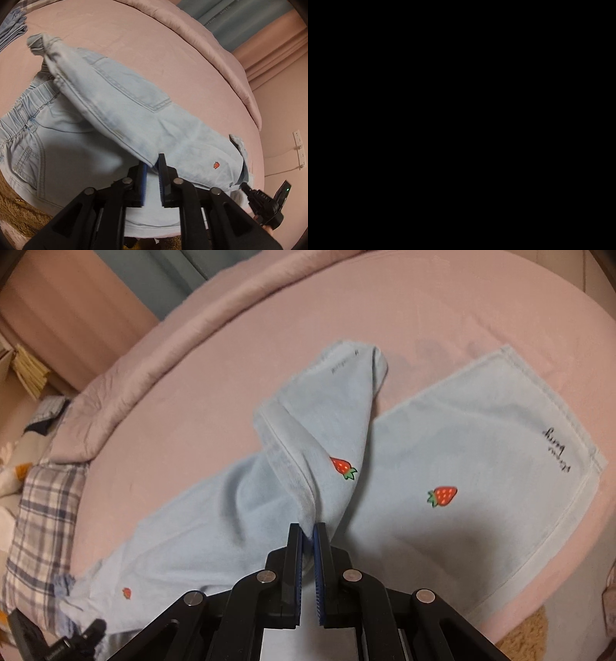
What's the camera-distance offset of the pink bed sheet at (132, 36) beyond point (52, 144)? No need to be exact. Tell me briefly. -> Close to 6 inches.
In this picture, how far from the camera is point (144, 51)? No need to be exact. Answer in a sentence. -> I'd say 10 inches.
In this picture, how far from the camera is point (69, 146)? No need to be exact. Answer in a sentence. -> It's roughly 4 inches from the lens.
